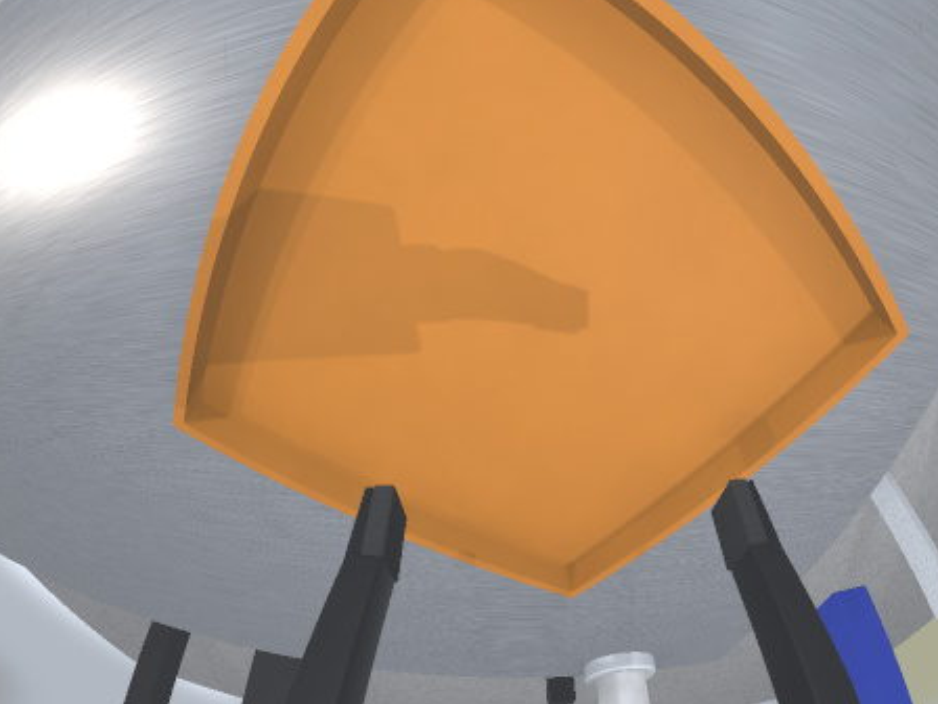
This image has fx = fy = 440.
the tray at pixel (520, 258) sideways correction:
left by 12 millimeters
closest to end effector among the spot at pixel (476, 223) and the spot at pixel (748, 397):
the spot at pixel (476, 223)
forward reach from the jaw tips to the tray:
96 millimeters
